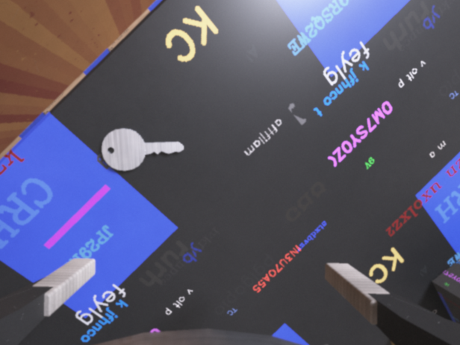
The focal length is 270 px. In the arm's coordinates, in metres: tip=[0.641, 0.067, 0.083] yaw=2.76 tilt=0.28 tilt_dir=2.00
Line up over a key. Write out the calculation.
Key: at (132, 148)
Where the gripper would land: (190, 216)
Offset right in the picture: about -0.036 m
Offset up in the picture: about 0.047 m
Picture right, in the arm's axes = (cos(yaw), sin(yaw)) = (cos(2.76), sin(2.76)) = (-0.928, 0.372)
Picture up, in the arm's axes = (-sin(yaw), cos(yaw)) = (-0.372, -0.928)
Move = offset right * picture right + offset up * picture up = -0.036 * (-0.928, 0.372) + 0.047 * (-0.372, -0.928) = (0.016, -0.057) m
New position = tip + move = (0.641, 0.067) + (0.016, -0.057) = (0.657, 0.010) m
Distance to move = sqrt(0.016^2 + (-0.057)^2) = 0.059 m
Already lined up (within 0.02 m)? 0.059 >= 0.02, so no
